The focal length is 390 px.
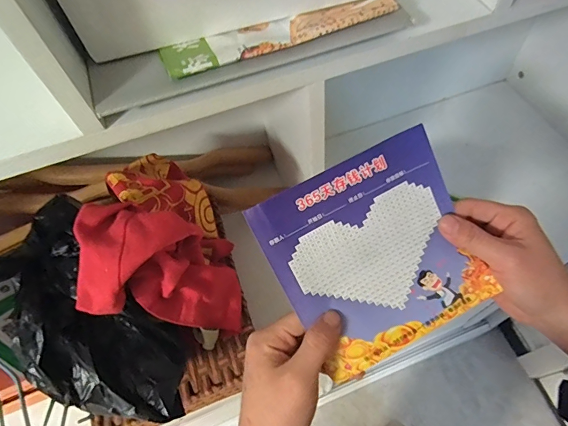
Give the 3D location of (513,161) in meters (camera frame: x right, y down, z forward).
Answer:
(0.436, -0.097, 0.711)

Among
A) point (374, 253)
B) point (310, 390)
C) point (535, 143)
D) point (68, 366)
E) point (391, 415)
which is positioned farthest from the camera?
point (391, 415)

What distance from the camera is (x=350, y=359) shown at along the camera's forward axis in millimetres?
286

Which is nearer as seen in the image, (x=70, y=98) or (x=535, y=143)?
(x=70, y=98)

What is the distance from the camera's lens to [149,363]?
383mm

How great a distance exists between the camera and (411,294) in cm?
29.1

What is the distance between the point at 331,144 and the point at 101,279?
54.1 centimetres

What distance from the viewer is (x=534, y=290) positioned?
26.6 centimetres

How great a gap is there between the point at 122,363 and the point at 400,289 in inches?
10.83

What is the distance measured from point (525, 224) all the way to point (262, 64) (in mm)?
235

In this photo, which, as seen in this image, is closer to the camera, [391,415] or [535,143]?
[535,143]

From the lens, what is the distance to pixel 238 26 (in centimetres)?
30.9

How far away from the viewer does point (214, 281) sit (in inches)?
17.23

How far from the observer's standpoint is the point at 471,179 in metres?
0.731

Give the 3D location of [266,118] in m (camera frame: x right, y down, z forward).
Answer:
(-0.028, -0.160, 0.656)

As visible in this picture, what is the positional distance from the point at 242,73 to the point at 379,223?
0.512ft

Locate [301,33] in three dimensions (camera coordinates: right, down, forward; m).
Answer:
(0.014, -0.140, 0.300)

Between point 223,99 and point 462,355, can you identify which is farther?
point 462,355

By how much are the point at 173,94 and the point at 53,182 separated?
38.0 centimetres

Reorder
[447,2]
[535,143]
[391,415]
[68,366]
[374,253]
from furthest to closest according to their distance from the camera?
[391,415]
[535,143]
[68,366]
[447,2]
[374,253]

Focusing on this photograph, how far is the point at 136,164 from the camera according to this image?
0.525 meters

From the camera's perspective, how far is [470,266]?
0.952ft

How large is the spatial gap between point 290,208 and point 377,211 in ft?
0.218
